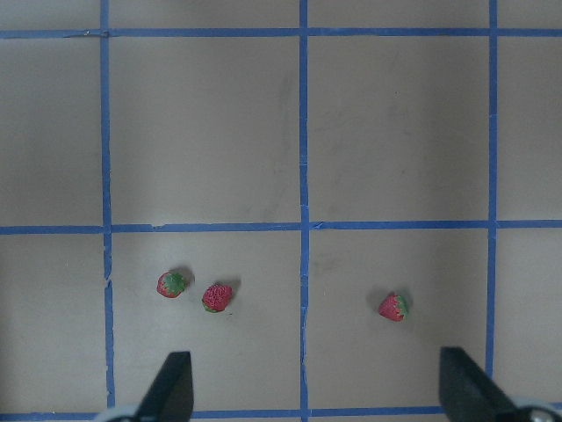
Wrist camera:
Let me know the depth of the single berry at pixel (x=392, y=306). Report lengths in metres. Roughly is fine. 0.49
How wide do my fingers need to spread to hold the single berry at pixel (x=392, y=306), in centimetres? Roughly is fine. 3
